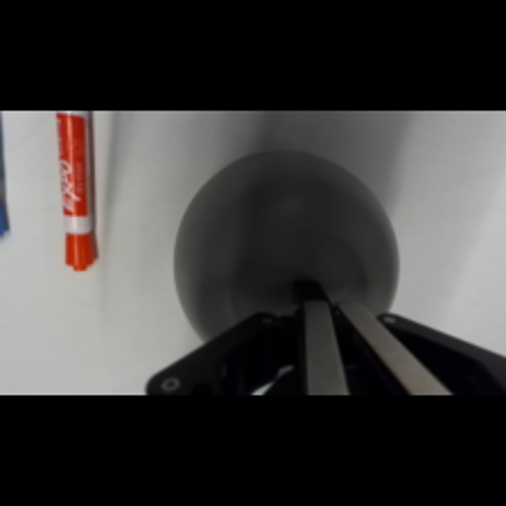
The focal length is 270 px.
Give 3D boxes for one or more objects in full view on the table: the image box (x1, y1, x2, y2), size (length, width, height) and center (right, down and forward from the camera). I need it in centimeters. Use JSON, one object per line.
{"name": "red marker", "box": [56, 111, 97, 271], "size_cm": [10.7, 1.8, 1.5], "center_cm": [-12.1, -4.1, 19.3]}

